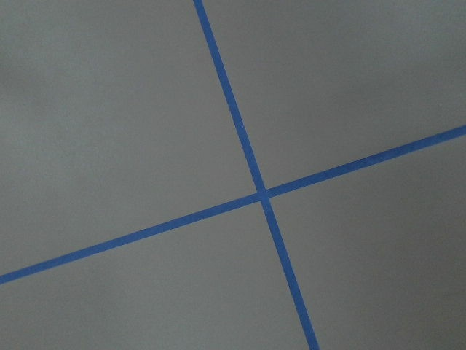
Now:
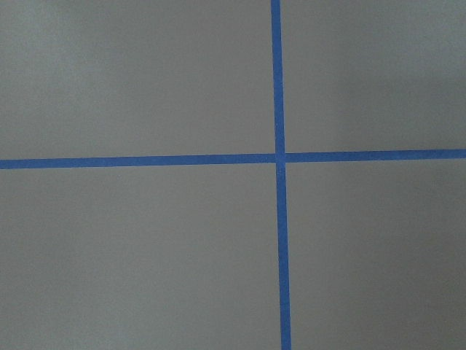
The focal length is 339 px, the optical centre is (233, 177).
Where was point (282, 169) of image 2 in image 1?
[268, 205]
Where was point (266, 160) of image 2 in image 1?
[251, 201]
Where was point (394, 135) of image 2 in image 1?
[362, 142]
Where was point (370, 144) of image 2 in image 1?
[342, 158]
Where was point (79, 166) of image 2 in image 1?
[88, 255]
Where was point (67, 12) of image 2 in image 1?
[41, 122]
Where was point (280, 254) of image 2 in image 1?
[289, 284]
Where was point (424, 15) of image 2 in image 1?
[356, 23]
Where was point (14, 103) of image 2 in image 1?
[19, 215]
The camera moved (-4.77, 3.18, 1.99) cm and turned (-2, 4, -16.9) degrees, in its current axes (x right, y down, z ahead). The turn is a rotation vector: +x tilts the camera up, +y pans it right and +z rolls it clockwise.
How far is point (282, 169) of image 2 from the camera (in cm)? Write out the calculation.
Same point in image 1: (268, 205)
Lens distortion: small
Corrected for the turn = (268, 205) rotated by (2, -4, 16.9) degrees = (237, 199)
Shift in x = 237 - 282 = -45 px
Pixels from centre = 237 - 233 = 4 px
Depth = (focal length × move right - pixels from centre × move ahead) / shift = (339 × (-4.77) - 4 × 1.99) / (-45) = (-1617.03 - 7.96) / (-45) = -1624.99 / (-45) = 36.1 cm
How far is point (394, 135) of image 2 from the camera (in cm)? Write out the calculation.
Same point in image 1: (362, 142)
Lens distortion: small
Corrected for the turn = (362, 142) rotated by (2, -4, 16.9) degrees = (342, 166)
Shift in x = 342 - 394 = -52 px
Pixels from centre = 342 - 233 = 109 px
Depth = (focal length × move right - pixels from centre × move ahead) / shift = (339 × (-4.77) - 109 × 1.99) / (-52) = (-1617.03 - 216.91) / (-52) = -1833.94 / (-52) = 35.3 cm
